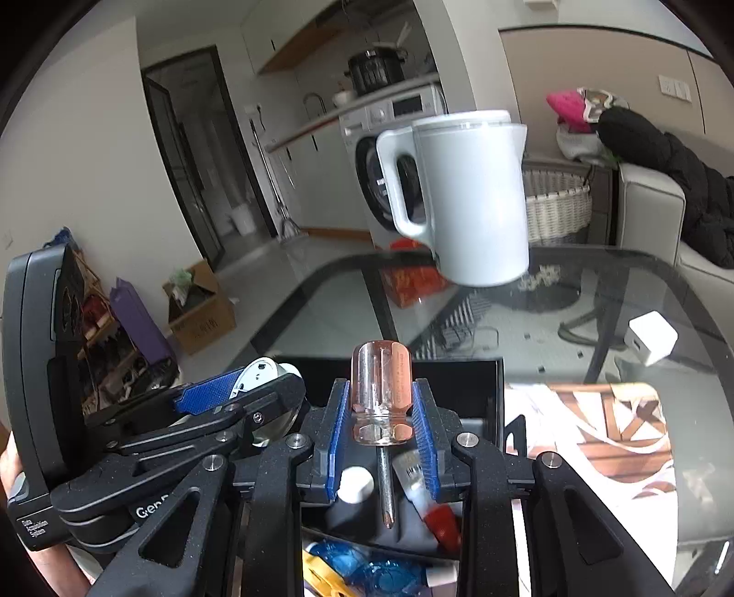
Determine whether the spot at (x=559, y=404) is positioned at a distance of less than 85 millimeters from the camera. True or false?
false

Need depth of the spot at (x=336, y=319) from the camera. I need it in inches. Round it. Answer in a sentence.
The spot at (x=336, y=319) sits 15 inches from the camera.

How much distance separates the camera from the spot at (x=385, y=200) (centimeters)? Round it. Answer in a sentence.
From where the picture was taken, the spot at (x=385, y=200) is about 130 centimeters away.

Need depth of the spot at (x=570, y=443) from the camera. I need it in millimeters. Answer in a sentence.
Looking through the camera, the spot at (x=570, y=443) is about 161 millimeters away.

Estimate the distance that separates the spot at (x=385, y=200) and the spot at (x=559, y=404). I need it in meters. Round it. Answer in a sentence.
From the spot at (x=385, y=200) to the spot at (x=559, y=404) it is 1.29 meters.

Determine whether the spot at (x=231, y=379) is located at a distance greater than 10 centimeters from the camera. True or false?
true

